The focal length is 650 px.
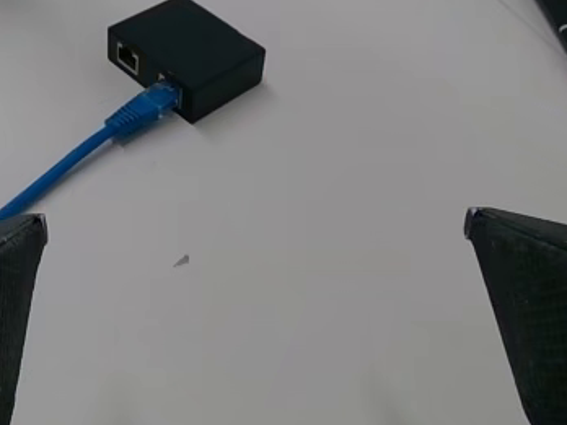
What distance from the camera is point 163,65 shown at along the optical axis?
25.3 centimetres

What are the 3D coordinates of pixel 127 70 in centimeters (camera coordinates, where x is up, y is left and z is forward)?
(6.2, 6.7, 27.1)

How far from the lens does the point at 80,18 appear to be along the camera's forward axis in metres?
0.29

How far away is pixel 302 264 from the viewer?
0.23m

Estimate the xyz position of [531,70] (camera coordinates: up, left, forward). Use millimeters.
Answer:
(70, -120, 329)

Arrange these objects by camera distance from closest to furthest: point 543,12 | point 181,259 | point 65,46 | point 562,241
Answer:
point 562,241, point 181,259, point 65,46, point 543,12

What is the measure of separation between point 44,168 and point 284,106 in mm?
105

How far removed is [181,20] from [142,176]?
79mm

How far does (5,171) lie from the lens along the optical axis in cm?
22.7

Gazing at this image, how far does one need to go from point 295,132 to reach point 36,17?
5.33 inches

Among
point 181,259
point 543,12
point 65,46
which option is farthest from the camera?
point 543,12

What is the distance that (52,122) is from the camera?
24.7 cm

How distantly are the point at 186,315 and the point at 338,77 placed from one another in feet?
0.47

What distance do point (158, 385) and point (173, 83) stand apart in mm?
120

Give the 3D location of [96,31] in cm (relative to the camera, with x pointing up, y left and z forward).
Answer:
(8.4, 8.7, 28.7)

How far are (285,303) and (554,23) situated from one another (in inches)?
9.15

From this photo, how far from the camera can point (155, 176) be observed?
0.24m

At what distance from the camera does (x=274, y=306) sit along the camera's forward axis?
21.7 cm

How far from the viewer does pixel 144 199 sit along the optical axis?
232 mm

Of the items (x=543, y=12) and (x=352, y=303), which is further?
(x=543, y=12)

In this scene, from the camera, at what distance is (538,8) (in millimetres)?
366

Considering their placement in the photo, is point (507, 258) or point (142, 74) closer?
point (507, 258)

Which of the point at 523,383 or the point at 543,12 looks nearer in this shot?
the point at 523,383
